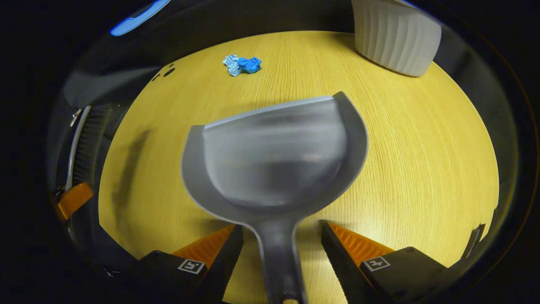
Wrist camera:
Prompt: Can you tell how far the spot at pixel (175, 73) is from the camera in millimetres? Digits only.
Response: 373

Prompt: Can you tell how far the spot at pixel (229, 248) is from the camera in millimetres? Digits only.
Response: 98

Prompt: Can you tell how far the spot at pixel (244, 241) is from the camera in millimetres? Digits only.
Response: 137

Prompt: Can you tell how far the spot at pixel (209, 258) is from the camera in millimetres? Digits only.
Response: 77

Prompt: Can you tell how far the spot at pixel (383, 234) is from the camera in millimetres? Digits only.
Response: 106

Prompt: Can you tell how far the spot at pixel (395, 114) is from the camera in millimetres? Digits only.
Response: 159

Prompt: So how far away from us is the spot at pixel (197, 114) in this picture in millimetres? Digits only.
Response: 238

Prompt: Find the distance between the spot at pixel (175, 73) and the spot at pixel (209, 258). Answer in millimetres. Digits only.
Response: 535

